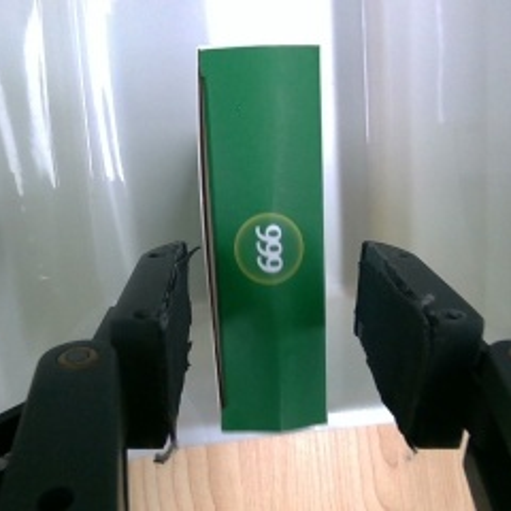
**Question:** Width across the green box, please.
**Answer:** around 2.8 cm

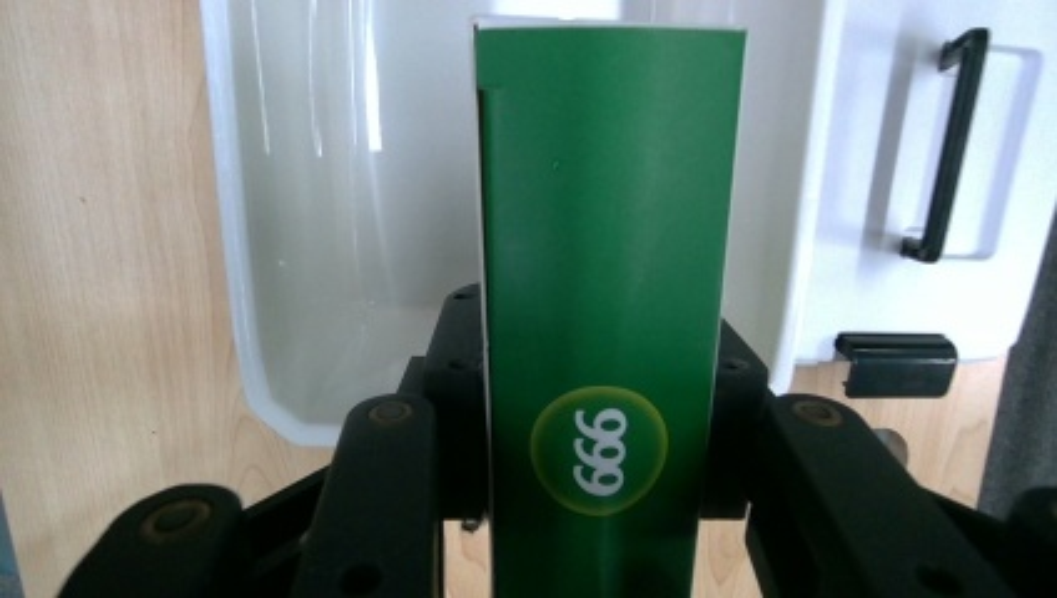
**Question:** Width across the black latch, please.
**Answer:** around 3.3 cm

